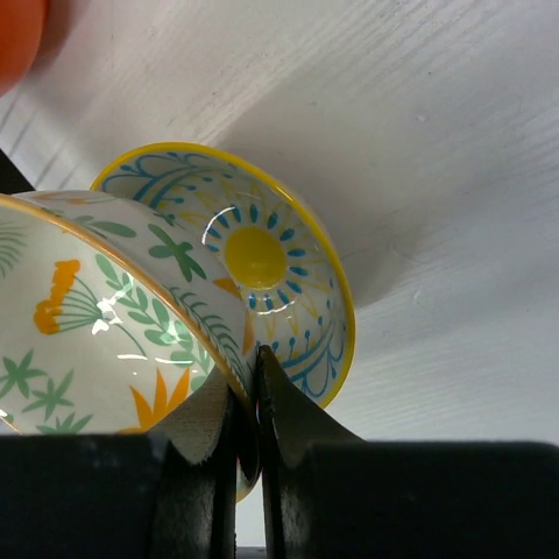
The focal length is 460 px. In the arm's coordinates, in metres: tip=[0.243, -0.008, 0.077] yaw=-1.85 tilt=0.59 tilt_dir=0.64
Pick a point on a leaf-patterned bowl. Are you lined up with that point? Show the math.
Leaf-patterned bowl: pixel (76, 308)
Going straight down, the gripper lands at: (301, 285)
Error right in the image ~ -0.066 m
Error up in the image ~ 0.000 m
Image right, in the arm's axes = (cos(yaw), sin(yaw)) = (cos(-1.85), sin(-1.85)) = (-0.276, -0.961)
Image up, in the arm's axes = (-sin(yaw), cos(yaw)) = (0.961, -0.276)
Move = error right * image right + error up * image up = -0.066 * (-0.276, -0.961) + 0.000 * (0.961, -0.276) = (0.018, 0.063) m
Target = tip + move = (0.243, -0.008) + (0.018, 0.063) = (0.261, 0.055) m
Distance to move = sqrt(0.018**2 + 0.063**2) = 0.066 m
Lined up (within 0.02 m)? 0.066 >= 0.02, so no
